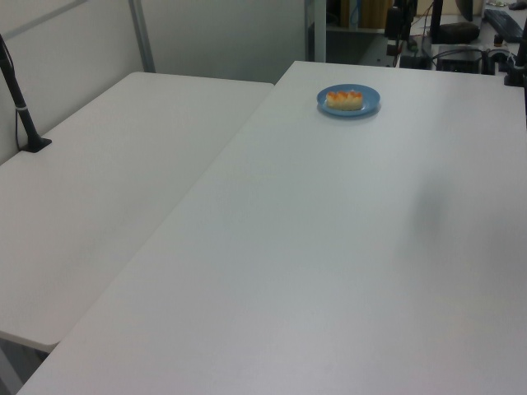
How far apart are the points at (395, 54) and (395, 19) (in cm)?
8.3
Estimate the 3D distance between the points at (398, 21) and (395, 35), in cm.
2.7
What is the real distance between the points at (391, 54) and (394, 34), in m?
0.05
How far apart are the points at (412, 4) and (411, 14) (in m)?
0.03
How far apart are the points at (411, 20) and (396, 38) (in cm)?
11.4
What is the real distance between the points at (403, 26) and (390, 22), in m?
0.04
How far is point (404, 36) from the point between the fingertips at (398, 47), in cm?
4.4
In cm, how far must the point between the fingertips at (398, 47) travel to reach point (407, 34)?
4.6
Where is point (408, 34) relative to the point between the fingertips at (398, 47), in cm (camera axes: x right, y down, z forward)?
2.6, -3.4, 1.7
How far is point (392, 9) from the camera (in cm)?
97.6
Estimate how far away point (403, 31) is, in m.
1.10
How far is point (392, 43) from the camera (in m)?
1.03
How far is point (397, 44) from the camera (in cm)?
102.9
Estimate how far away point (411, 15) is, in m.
1.06
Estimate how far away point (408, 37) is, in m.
1.10
